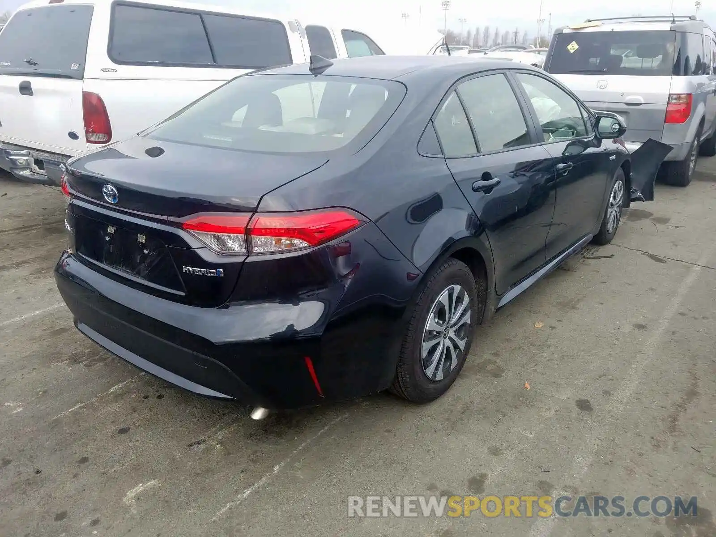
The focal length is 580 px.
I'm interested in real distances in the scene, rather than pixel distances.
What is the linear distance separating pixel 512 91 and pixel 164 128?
6.54 ft

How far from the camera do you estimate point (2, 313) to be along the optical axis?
378cm

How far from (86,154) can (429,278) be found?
67.8 inches

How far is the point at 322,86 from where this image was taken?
301 centimetres

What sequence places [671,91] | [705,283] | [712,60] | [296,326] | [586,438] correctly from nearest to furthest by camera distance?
1. [296,326]
2. [586,438]
3. [705,283]
4. [671,91]
5. [712,60]

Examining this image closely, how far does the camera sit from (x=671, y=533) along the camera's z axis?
214 centimetres

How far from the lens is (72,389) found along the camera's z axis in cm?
296

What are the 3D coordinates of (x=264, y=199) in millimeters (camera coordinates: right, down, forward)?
(-338, -247, 2076)

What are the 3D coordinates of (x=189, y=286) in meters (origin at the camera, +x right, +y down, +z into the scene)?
(-0.64, 0.07, 2.18)

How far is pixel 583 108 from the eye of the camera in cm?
435

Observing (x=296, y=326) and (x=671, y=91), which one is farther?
(x=671, y=91)

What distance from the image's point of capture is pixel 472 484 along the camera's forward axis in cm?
237

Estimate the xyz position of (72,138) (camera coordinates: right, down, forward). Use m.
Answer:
(-2.34, -1.07, 4.72)

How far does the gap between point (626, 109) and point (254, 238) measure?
19.6ft

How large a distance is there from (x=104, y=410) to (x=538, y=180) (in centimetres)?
262

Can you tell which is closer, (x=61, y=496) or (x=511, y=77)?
(x=61, y=496)

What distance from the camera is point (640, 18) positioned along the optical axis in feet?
23.9

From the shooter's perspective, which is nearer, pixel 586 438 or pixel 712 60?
pixel 586 438

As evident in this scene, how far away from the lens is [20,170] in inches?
201

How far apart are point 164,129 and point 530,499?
96.2 inches

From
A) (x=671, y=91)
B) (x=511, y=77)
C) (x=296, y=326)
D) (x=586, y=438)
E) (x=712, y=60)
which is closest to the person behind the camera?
(x=296, y=326)

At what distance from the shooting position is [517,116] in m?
3.38

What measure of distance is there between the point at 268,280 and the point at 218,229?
0.25m
